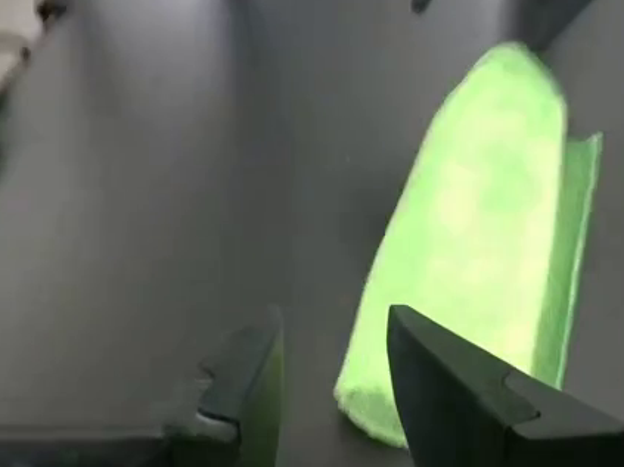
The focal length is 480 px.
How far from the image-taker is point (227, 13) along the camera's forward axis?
0.336 meters

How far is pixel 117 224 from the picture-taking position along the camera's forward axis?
0.796 feet

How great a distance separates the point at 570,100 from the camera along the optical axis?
26.1cm

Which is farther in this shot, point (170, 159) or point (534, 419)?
point (170, 159)

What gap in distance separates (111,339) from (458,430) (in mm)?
177

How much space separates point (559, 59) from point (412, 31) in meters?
0.087

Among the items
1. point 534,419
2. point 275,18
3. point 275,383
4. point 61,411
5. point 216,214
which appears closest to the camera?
point 534,419

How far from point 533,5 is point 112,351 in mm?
319

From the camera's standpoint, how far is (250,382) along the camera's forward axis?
68 millimetres

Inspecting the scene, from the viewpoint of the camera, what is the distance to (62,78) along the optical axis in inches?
12.28

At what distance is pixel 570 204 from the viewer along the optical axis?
221mm

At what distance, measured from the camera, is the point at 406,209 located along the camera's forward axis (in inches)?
7.20

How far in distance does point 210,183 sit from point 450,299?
0.468 ft

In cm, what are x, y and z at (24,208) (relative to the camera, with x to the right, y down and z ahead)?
(-15.7, -1.4, 25.3)

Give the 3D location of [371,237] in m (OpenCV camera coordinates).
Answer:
(0.027, 0.002, 0.225)

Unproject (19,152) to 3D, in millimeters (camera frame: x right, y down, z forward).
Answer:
(-174, -48, 278)

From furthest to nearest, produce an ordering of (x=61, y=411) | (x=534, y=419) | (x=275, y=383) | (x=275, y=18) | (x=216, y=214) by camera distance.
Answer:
(x=275, y=18) > (x=216, y=214) > (x=61, y=411) > (x=275, y=383) > (x=534, y=419)

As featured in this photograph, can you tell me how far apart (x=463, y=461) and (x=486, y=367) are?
15mm

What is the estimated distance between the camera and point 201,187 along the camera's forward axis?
250mm

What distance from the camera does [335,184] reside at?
9.58 inches

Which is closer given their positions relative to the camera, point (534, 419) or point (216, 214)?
point (534, 419)

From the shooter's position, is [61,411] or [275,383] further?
[61,411]

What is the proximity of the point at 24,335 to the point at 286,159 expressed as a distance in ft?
0.501
